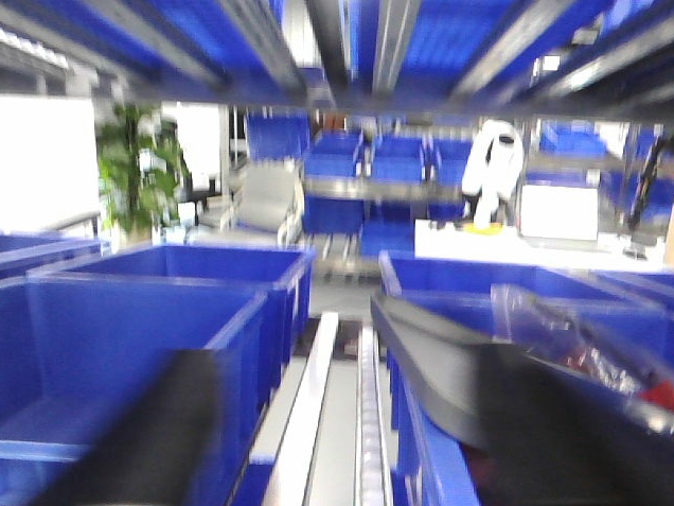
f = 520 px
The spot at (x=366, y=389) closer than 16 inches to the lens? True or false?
false
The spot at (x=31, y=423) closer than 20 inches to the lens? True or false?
false
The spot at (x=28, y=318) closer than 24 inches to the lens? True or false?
false
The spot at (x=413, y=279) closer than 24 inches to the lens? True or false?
false
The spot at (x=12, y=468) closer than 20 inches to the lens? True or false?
true
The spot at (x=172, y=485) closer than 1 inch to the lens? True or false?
false
